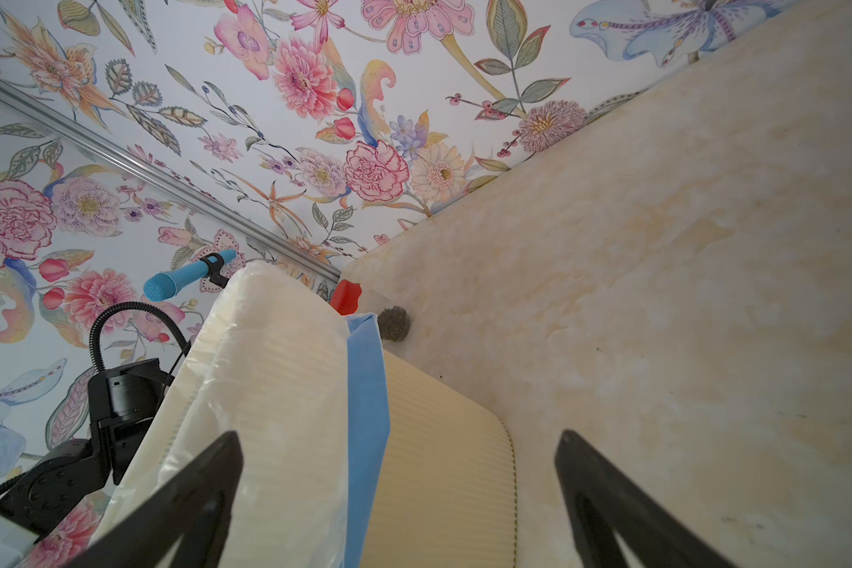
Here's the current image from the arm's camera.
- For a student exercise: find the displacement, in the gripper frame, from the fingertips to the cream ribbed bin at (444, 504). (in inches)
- Right: 1 inch; down: 7 inches; forward: 3 inches
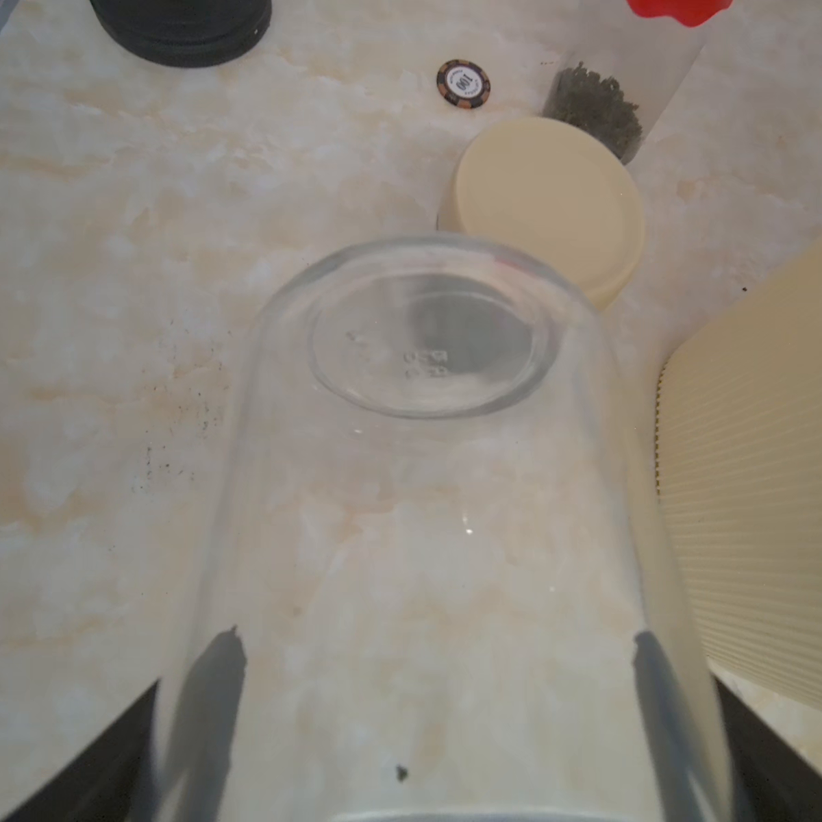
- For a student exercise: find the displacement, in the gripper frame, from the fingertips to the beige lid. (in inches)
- Right: 2 inches; up: 3 inches; forward: 5 inches
